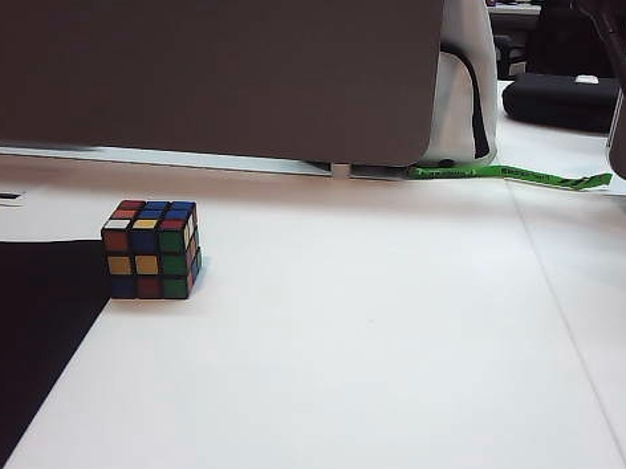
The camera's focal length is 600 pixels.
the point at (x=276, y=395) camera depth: 360 mm
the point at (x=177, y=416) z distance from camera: 344 mm
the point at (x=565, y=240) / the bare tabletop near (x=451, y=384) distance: 269 mm
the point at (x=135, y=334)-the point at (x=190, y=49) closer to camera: the point at (x=135, y=334)
